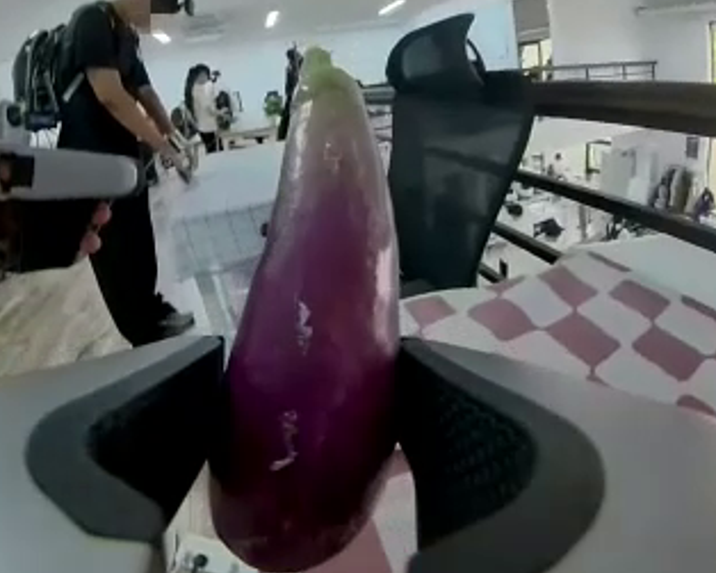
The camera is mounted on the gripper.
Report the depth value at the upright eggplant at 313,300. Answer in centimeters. 9.8 centimetres
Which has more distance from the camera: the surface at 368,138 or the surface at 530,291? the surface at 530,291
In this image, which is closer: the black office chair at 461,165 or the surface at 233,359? the surface at 233,359
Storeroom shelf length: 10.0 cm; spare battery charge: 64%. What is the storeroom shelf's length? The storeroom shelf's length is 10.0 cm.
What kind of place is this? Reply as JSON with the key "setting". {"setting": "indoor open workspace"}
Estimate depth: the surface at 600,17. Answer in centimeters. 374.5 centimetres
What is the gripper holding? The gripper is holding a purple eggplant.
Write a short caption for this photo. A close-up view from a gripper in a bright indoor space, with people in the background.
